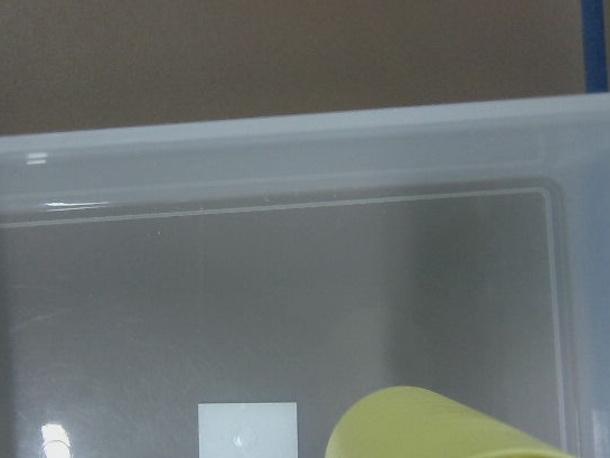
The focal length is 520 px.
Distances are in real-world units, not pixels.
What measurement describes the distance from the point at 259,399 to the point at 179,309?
5.5cm

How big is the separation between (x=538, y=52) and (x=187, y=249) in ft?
0.599

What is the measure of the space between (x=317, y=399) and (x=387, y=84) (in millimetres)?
146

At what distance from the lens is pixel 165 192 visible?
237 millimetres

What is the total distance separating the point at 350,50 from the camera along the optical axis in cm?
24.0

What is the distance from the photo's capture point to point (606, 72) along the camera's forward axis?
23.9 cm

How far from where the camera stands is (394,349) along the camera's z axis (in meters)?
0.235

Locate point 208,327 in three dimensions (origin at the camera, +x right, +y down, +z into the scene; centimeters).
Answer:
(-4.4, 4.5, 23.5)

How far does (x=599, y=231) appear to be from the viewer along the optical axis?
0.228 m

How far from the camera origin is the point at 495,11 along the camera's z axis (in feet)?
0.788

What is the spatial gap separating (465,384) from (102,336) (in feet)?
0.546

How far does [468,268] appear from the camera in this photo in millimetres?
236

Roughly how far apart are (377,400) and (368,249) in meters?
0.067

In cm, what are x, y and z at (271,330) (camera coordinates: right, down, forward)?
(-1.5, 4.6, 23.5)

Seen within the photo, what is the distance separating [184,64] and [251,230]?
0.082 m

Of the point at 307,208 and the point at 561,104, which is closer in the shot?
the point at 561,104

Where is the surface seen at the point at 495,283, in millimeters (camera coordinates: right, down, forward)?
(86, 25, 236)

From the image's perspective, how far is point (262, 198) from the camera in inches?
9.31

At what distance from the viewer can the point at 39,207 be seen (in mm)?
236

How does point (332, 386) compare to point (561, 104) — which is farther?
point (332, 386)
